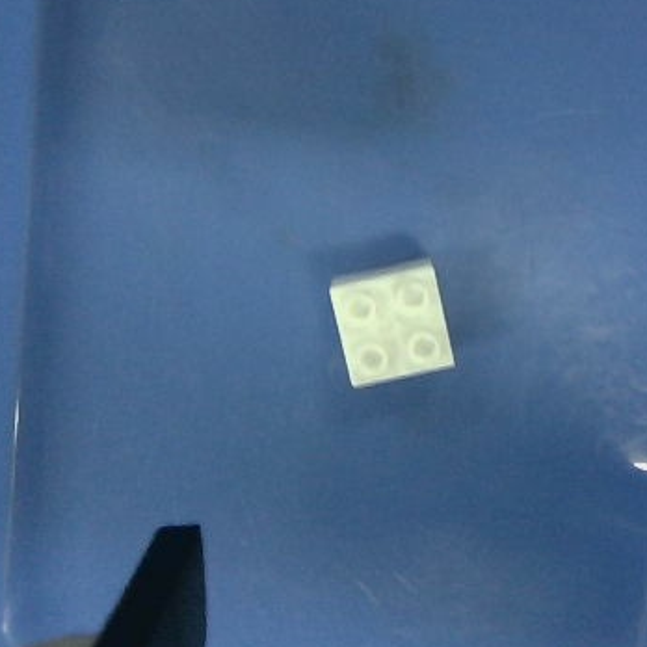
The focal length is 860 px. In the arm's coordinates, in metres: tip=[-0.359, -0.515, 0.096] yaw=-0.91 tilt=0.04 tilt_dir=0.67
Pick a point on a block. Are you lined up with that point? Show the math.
Block: at (387, 309)
Where the gripper would land: (436, 378)
Offset right in the image ≈ -0.015 m
Offset up in the image ≈ 0.027 m
Image right, in the arm's axes = (cos(yaw), sin(yaw)) = (cos(-0.91), sin(-0.91)) = (0.614, -0.790)
Image up, in the arm's axes = (-sin(yaw), cos(yaw)) = (0.790, 0.614)
Move = offset right · image right + offset up · image up = -0.015 · (0.614, -0.790) + 0.027 · (0.790, 0.614) = (0.012, 0.028) m
New position = tip + move = (-0.359, -0.515) + (0.012, 0.028) = (-0.347, -0.487) m
Distance to move = √(0.012² + 0.028²) = 0.030 m
Lined up (within 0.02 m)? 0.030 ≥ 0.02, so no
